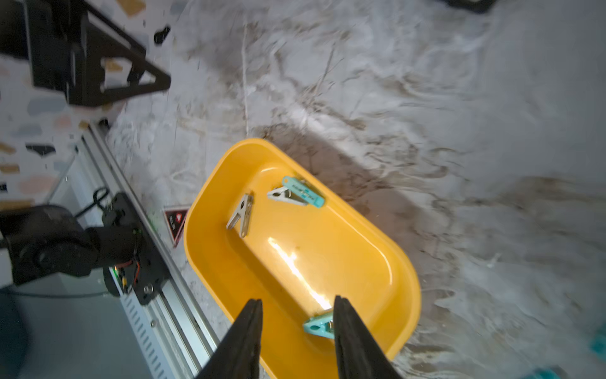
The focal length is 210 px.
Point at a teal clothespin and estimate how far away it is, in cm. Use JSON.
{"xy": [291, 183], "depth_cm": 27.4}
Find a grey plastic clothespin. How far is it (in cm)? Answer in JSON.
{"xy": [243, 211], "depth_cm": 29.7}
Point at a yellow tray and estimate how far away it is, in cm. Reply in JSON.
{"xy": [310, 254], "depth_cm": 26.7}
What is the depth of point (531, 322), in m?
0.188
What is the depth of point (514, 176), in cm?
20.5
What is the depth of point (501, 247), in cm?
20.2
